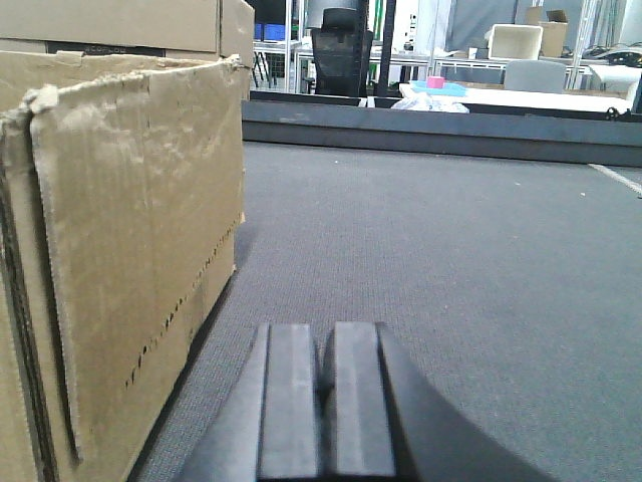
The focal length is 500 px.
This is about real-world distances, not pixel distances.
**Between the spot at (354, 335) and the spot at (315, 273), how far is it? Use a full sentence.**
The Euclidean distance from the spot at (315, 273) to the spot at (354, 335) measures 39.1 centimeters.

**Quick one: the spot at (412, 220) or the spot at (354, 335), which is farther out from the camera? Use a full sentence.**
Of the spot at (354, 335) and the spot at (412, 220), the one with the larger depth is the spot at (412, 220).

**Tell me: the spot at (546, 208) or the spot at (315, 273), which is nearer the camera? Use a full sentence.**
Of the spot at (546, 208) and the spot at (315, 273), the shallower in depth is the spot at (315, 273).

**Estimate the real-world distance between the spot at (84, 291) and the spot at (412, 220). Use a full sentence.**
The estimated distance from the spot at (412, 220) to the spot at (84, 291) is 51.1 centimeters.

